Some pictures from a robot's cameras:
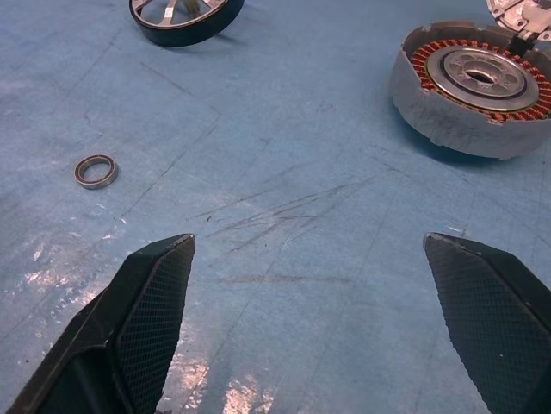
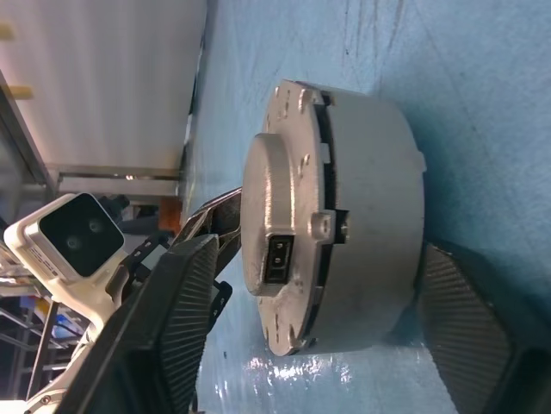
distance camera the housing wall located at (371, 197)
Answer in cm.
approximately 8.2 centimetres

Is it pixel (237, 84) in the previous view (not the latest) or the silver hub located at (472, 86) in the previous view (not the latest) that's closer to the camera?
the silver hub located at (472, 86) in the previous view (not the latest)

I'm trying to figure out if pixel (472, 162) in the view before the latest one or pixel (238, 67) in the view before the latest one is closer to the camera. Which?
pixel (472, 162) in the view before the latest one

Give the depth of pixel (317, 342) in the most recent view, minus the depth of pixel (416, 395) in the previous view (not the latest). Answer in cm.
-3.1 centimetres

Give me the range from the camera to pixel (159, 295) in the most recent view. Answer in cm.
approximately 7.0 centimetres

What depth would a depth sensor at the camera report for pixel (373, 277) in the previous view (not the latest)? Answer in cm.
approximately 15.3 centimetres

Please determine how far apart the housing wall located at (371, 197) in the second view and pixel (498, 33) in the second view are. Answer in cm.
approximately 5.4 centimetres

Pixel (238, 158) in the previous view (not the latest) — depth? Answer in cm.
approximately 19.1 centimetres

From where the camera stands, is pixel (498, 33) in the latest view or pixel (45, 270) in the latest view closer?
pixel (498, 33) in the latest view

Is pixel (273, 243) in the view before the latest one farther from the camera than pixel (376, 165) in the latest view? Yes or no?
yes

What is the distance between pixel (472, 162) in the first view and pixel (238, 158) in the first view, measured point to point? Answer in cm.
approximately 13.4 centimetres

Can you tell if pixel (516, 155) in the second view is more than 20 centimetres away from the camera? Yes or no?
no

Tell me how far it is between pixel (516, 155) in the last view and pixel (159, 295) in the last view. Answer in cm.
approximately 8.8 centimetres

